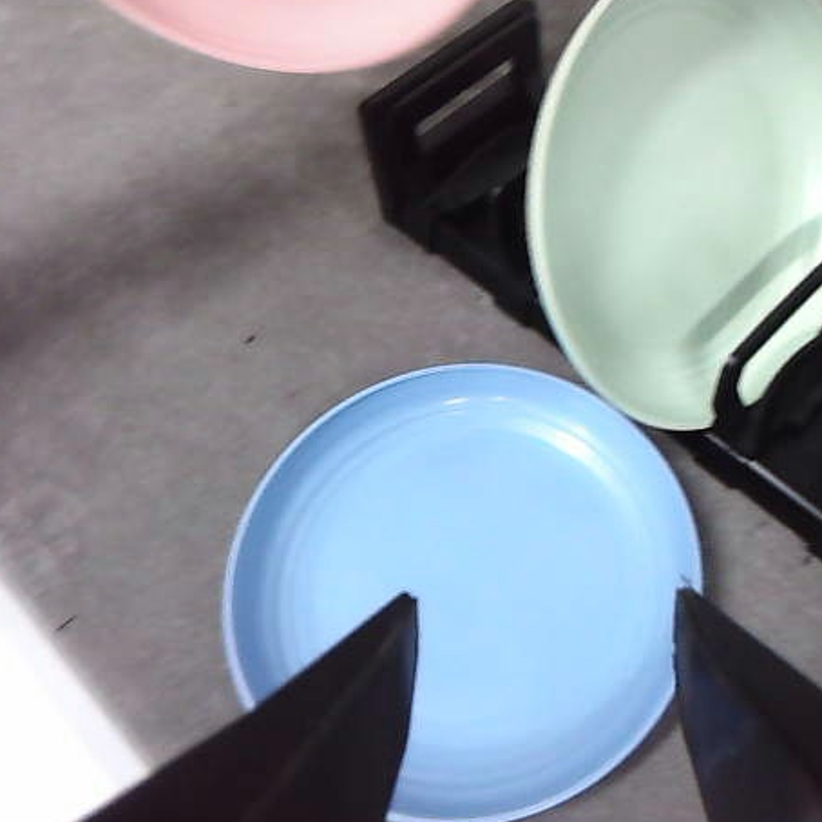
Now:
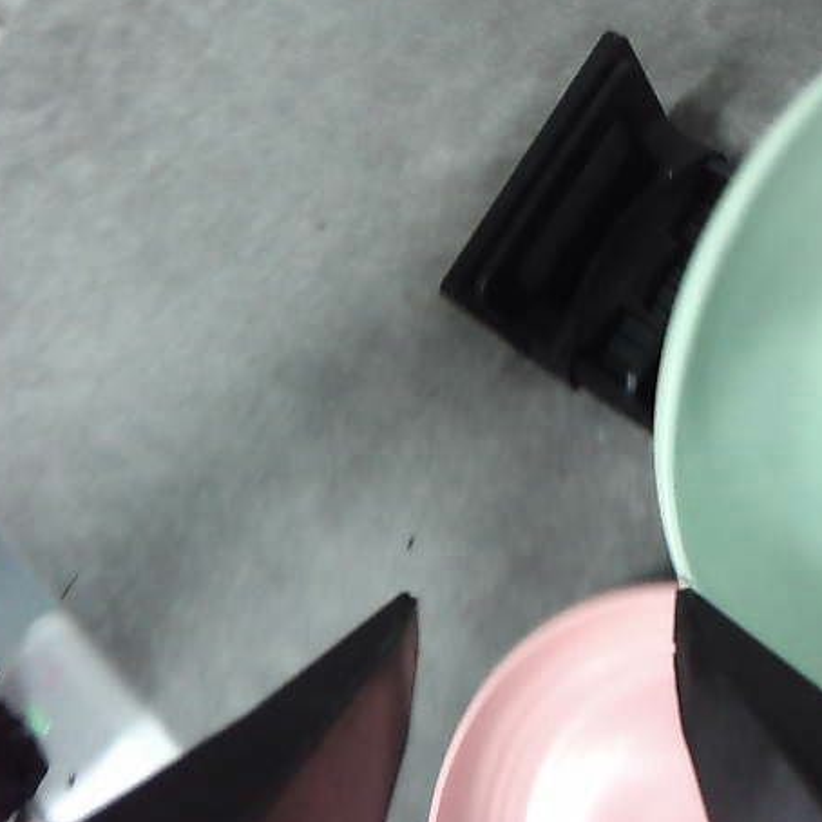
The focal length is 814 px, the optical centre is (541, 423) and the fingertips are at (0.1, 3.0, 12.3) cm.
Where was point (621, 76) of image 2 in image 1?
[521, 24]
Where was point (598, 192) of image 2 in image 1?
[485, 107]
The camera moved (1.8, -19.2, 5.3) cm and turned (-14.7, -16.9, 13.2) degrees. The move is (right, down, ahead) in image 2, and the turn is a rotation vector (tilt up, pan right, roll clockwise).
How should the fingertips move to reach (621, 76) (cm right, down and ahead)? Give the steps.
In image 1: (521, 24)
Lens distortion: small
With the camera's turn undone = (521, 24) rotated by (14.7, 16.9, -13.2) degrees = (645, -303)
Parallax in y = -303 - 76 = -379 px
Pixels from centre = -303 - 423 = -726 px
Depth = (focal length * move down - pixels from centre * move ahead) / parallax = (814 * (-19.2) - (-726) * 5.3) / (-379) = (-15628.8 - (-3847.8)) / (-379) = -11781 / (-379) = 31.1 cm
Right of the camera = (x - centre x) * depth / focal length = (621 - 541) * 31.1 / 814 = 3.1 cm
Down from the camera = (y - centre y) * depth / focal length = (76 - 423) * 31.1 / 814 = -13.3 cm
Offset = (right, down, depth) - fingertips = (3.1, -13.3, 31.1) - (0.1, 3.0, 12.3) = (3.0, -16.3, 18.8) cm
Would the fingertips close on that exact spot? no
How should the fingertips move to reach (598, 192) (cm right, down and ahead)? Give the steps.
In image 1: (485, 107)
Lens distortion: small
With the camera's turn undone = (485, 107) rotated by (14.7, 16.9, -13.2) degrees = (627, -175)
Parallax in y = -175 - 192 = -367 px
Pixels from centre = -175 - 423 = -598 px
Depth = (focal length * move down - pixels from centre * move ahead) / parallax = (814 * (-19.2) - (-598) * 5.3) / (-367) = (-15628.8 - (-3169.4)) / (-367) = -12459.4 / (-367) = 33.9 cm
Right of the camera = (x - centre x) * depth / focal length = (598 - 541) * 33.9 / 814 = 2.4 cm
Down from the camera = (y - centre y) * depth / focal length = (192 - 423) * 33.9 / 814 = -9.6 cm
Offset = (right, down, depth) - fingertips = (2.4, -9.6, 33.9) - (0.1, 3.0, 12.3) = (2.3, -12.6, 21.6) cm
Would the fingertips close on that exact spot? no
